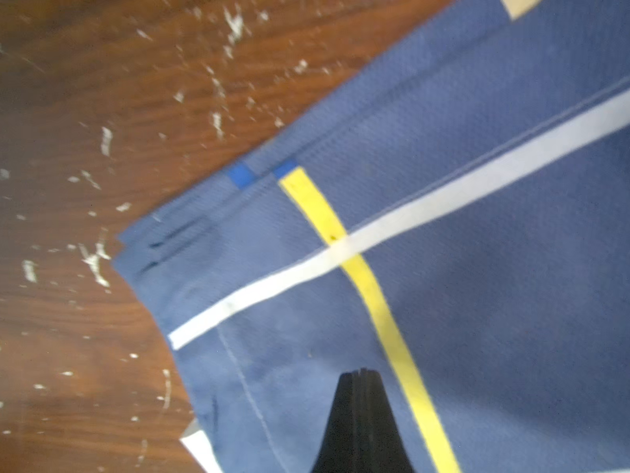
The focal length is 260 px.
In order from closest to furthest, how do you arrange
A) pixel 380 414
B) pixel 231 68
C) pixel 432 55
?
pixel 380 414
pixel 432 55
pixel 231 68

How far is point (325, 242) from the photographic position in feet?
0.381

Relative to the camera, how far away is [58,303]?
18.9 centimetres

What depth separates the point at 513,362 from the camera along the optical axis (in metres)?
0.098

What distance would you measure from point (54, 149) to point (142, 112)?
68 mm

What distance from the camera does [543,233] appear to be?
87 mm

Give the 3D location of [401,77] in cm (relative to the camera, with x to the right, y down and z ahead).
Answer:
(3.3, -5.5, 9.6)

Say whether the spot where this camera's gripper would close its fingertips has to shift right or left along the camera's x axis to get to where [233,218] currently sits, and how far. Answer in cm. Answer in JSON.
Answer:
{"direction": "left", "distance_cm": 4.7}

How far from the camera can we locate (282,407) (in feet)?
0.452

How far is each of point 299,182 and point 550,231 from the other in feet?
0.317

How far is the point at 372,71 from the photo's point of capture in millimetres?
100

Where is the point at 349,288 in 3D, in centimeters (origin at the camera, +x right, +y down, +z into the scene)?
(1.6, 2.2, 11.7)

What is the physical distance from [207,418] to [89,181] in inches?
5.61

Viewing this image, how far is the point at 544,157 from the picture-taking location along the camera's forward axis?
0.082m

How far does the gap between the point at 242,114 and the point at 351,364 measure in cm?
11.8

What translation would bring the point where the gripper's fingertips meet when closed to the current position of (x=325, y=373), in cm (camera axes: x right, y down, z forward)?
(-0.4, 1.0, 3.1)

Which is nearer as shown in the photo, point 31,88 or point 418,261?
point 418,261

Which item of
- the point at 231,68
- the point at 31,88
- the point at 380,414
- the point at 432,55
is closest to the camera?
the point at 380,414

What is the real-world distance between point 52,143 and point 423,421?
0.796 feet

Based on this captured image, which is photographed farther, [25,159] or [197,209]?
[25,159]

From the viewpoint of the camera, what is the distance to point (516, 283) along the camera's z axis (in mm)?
94

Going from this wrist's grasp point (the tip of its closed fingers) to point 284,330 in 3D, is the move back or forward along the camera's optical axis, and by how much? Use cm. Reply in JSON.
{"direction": "forward", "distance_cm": 3.5}

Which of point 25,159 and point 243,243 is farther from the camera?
point 25,159

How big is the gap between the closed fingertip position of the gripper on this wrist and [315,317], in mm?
34

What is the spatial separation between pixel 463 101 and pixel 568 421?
0.121m

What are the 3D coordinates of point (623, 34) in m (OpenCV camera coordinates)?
(0.091, -0.055, 0.069)

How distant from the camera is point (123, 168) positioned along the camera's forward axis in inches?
6.06
